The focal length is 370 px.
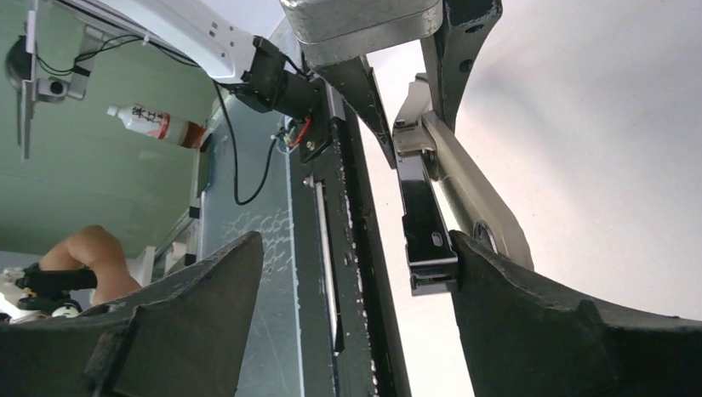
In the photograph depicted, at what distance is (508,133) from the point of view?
0.321m

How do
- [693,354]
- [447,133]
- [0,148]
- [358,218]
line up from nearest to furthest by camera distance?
[693,354] → [447,133] → [358,218] → [0,148]

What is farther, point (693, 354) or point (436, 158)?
point (436, 158)

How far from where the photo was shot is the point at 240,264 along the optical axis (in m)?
0.121

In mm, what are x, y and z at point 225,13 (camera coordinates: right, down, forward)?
(-260, -387, 760)

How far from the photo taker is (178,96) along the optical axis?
1.163 m

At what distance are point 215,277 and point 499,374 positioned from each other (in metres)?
0.080

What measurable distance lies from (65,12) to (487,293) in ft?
3.008

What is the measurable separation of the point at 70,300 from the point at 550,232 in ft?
3.125

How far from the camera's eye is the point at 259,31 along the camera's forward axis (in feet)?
2.655

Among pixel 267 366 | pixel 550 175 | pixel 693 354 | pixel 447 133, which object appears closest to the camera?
pixel 693 354

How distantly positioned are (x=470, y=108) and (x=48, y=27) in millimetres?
829

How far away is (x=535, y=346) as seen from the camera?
7.5cm

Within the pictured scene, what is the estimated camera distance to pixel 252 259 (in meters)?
0.135

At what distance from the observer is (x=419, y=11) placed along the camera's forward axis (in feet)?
0.313

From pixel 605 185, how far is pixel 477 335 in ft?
0.681

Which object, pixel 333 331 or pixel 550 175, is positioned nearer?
pixel 550 175

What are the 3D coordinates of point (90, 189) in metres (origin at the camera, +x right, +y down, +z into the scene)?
(-1.133, -0.041, 1.598)

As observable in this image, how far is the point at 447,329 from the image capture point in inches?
12.63

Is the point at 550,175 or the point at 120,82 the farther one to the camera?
the point at 120,82

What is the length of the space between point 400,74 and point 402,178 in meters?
0.307

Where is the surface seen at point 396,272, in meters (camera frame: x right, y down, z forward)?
(0.047, 0.077, 0.381)

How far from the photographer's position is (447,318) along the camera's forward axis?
323 mm
